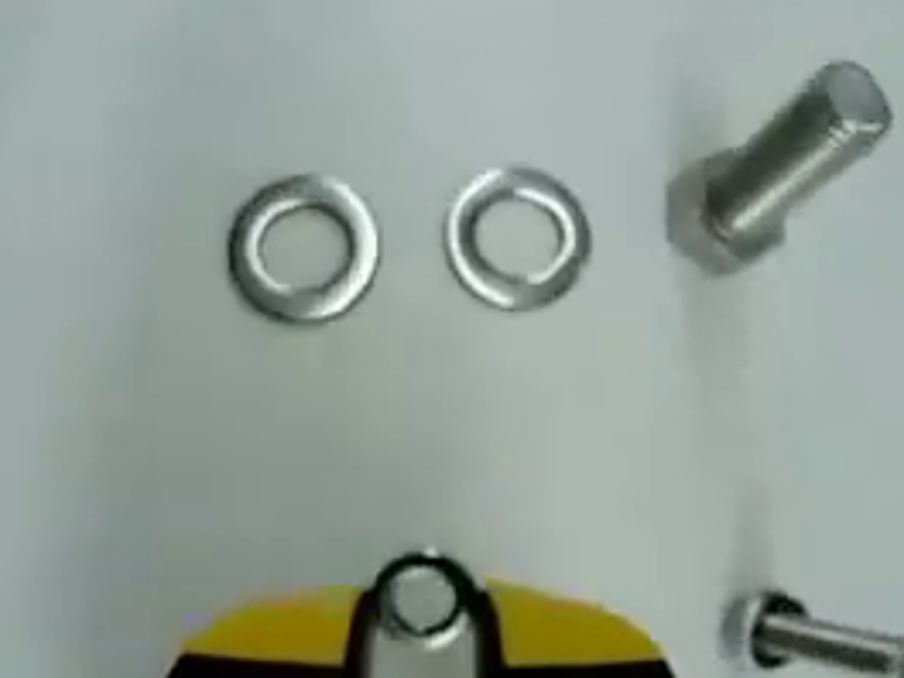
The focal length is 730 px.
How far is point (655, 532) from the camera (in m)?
0.155
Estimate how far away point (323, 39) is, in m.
0.190
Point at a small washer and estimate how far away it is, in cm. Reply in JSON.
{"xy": [508, 186], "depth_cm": 17.8}
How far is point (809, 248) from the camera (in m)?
0.179
